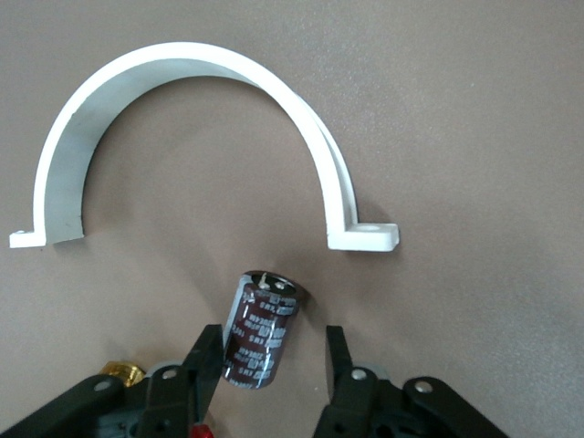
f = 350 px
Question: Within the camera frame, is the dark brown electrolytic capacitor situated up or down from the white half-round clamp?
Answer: Down.

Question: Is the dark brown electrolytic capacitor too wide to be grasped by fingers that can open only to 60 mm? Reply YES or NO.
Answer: NO.

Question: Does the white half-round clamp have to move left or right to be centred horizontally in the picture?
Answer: Right.

